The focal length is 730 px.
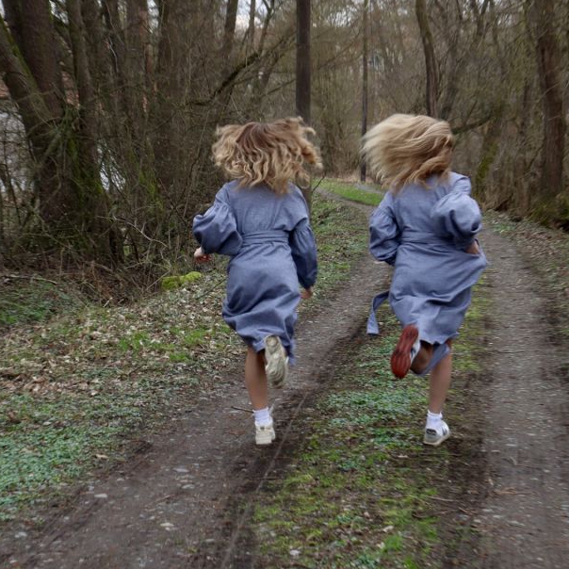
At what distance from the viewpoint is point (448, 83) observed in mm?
25711

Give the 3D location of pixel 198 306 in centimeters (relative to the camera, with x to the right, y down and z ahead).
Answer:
(-107, 27, 910)

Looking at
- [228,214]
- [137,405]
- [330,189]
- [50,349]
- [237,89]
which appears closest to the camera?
[228,214]

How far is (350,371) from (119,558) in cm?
338

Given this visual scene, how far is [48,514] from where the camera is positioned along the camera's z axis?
3.91 metres

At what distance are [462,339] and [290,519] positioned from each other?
420 centimetres

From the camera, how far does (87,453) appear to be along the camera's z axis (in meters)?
4.73

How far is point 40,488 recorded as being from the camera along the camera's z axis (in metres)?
4.22

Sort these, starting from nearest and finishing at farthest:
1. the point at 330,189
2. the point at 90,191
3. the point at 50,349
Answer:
1. the point at 50,349
2. the point at 90,191
3. the point at 330,189

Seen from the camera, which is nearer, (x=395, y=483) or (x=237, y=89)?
(x=395, y=483)

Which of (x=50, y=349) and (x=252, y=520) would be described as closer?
(x=252, y=520)

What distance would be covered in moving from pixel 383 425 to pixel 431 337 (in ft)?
3.13

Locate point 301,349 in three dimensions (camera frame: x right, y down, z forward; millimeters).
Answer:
(179, 663, 7384)

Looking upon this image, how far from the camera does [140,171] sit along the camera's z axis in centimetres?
1171

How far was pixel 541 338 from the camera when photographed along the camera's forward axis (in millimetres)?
7354

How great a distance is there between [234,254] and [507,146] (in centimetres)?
2202

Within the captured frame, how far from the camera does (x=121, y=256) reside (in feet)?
39.4

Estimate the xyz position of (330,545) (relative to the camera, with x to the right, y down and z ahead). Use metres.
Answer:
(0.21, 1.21, 3.37)

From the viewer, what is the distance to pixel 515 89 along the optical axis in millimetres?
22029

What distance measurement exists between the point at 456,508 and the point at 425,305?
1233mm

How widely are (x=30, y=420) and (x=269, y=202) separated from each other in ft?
8.15

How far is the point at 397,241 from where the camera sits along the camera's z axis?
461 cm

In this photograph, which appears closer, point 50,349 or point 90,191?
point 50,349
